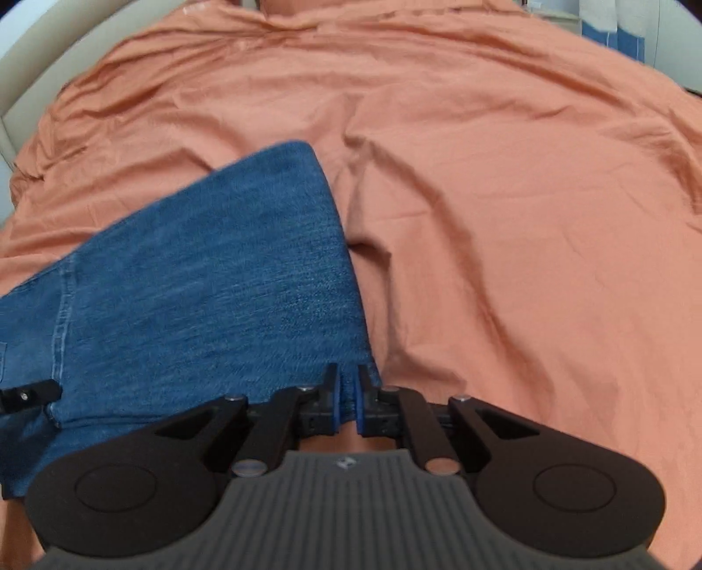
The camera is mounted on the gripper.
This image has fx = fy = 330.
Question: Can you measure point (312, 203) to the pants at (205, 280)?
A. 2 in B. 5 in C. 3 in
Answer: C

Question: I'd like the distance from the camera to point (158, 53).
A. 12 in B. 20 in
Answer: B

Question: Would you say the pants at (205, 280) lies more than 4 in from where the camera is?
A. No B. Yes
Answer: B

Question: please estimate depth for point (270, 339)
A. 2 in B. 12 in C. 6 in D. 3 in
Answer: C

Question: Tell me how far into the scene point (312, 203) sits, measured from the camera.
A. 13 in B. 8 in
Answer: B

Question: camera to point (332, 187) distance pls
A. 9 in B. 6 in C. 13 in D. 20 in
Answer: A

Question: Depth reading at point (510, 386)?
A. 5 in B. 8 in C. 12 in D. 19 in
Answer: A

